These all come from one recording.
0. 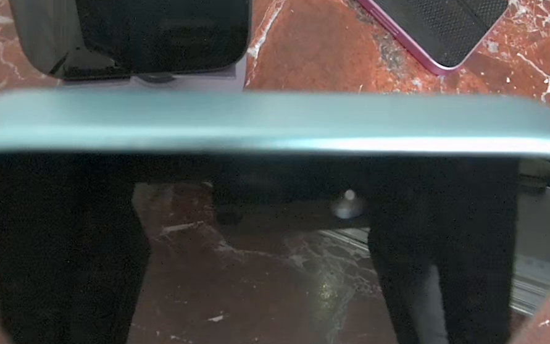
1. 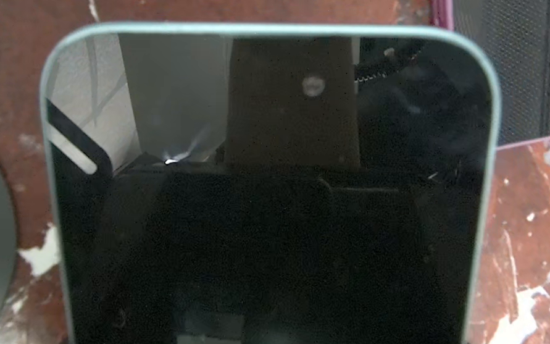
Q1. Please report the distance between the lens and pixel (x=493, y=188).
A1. 12.9 centimetres

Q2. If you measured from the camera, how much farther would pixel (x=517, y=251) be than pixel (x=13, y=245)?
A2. 4.3 centimetres

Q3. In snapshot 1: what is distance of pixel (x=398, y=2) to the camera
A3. 10.8 centimetres

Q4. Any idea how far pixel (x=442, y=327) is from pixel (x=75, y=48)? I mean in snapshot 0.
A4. 11.9 centimetres

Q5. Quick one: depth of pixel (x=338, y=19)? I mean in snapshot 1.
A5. 10.4 centimetres

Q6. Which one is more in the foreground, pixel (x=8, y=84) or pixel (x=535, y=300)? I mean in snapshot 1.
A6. pixel (x=8, y=84)

